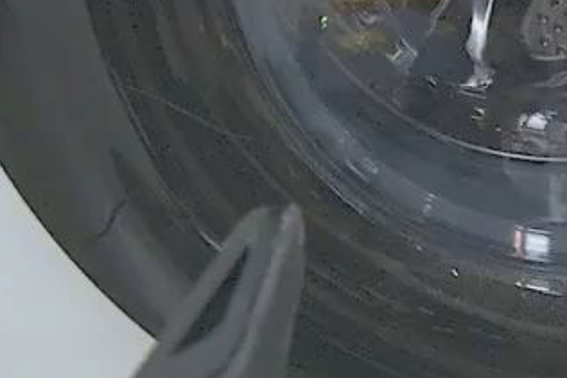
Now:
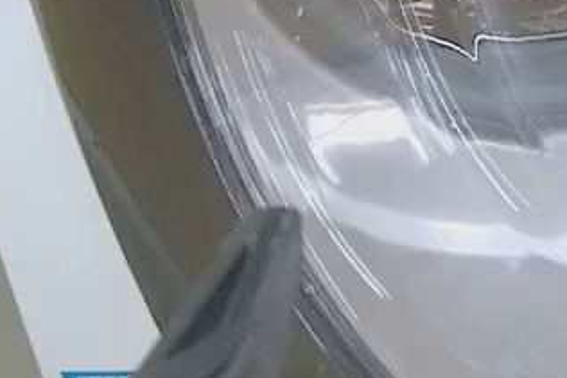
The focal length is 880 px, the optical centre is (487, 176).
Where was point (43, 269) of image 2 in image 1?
out of view
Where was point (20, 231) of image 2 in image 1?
out of view
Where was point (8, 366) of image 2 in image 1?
out of view
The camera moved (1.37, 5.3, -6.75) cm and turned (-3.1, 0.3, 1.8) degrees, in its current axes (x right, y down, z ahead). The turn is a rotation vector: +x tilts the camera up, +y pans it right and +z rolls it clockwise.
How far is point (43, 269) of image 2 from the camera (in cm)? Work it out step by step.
In image 1: out of view, so can't triangulate
Depth by eye ≈ 51.3 cm
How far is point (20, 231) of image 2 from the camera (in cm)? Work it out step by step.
In image 1: out of view, so can't triangulate
Depth by eye ≈ 49.6 cm
